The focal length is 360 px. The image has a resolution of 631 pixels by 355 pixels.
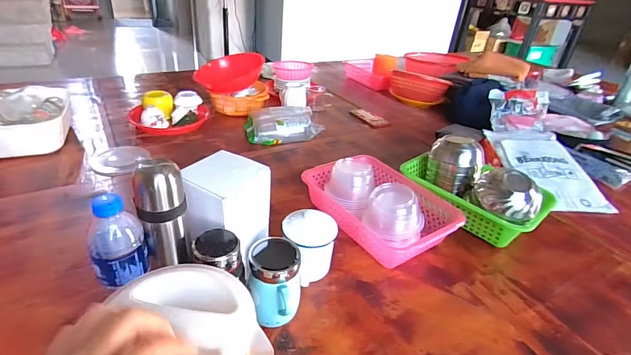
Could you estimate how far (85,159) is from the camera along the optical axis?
94.4 centimetres

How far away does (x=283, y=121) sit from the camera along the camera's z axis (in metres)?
1.08

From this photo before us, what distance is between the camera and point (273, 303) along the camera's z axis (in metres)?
0.52

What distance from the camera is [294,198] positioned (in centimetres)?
82.1

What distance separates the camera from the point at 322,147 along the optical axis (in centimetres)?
107.1

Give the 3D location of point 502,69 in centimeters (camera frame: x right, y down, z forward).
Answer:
(70.4, -40.8, 138.2)

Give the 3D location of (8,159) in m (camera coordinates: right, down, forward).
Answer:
(-0.808, -0.049, 0.916)

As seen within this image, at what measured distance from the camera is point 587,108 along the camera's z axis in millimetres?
1489

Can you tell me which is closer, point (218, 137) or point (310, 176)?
point (310, 176)

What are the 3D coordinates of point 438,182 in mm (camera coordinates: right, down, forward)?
(289, 11, 857)

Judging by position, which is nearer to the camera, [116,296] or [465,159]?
[116,296]

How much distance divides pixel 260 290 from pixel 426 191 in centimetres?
43.2

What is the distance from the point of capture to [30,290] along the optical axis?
1.874ft

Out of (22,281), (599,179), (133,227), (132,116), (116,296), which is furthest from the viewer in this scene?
(132,116)

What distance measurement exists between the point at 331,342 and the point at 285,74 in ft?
3.75

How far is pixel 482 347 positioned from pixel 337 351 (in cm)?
22.5

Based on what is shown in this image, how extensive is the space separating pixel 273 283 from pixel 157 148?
69.9cm

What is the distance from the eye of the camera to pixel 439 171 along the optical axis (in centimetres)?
85.3

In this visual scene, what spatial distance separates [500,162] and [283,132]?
0.62m

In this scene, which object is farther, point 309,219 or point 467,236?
point 467,236

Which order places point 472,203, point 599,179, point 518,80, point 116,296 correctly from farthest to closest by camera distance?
1. point 518,80
2. point 599,179
3. point 472,203
4. point 116,296

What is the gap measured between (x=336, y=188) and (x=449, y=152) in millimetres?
281

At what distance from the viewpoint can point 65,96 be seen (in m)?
1.08
